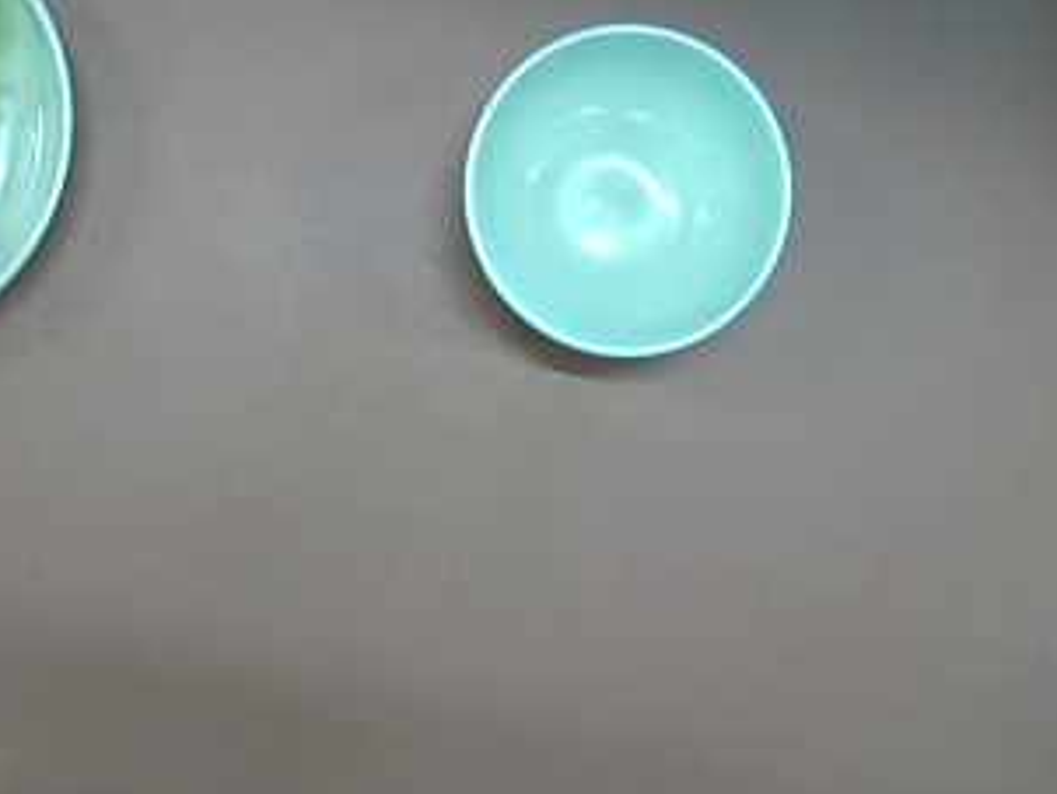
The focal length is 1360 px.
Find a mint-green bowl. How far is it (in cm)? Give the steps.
Position in the image: (624, 162)
Opposite edges: (628, 26), (628, 355)
Apparent size = 355 - 26 = 329 px
True size: about 13.6 cm
Distance from the camera = focal length * true size / apparent size = 1360 * 13.6 / 329 = 56.2 cm
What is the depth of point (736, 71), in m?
0.56
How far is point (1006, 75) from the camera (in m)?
0.60
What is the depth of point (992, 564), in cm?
61.9
